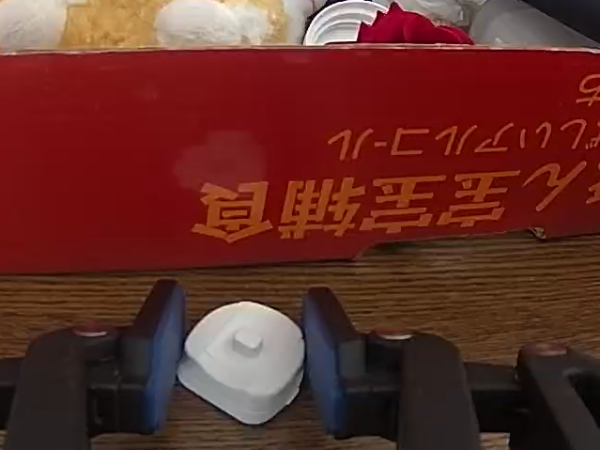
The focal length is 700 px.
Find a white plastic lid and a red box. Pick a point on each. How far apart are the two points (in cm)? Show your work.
White plastic lid: at (242, 355), depth ≈ 15.0 cm
Red box: at (216, 156), depth ≈ 15.8 cm
Difference across the image ≈ 4.4 cm
Depth difference = 15.8 − 15.0 = 0.8 cm
Distance = √(difference across the image² + depth difference²) = √(4.4² + 0.8²) = 4.5 cm
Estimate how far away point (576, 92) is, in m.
0.160
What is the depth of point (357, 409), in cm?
9.8
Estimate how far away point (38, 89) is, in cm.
14.0
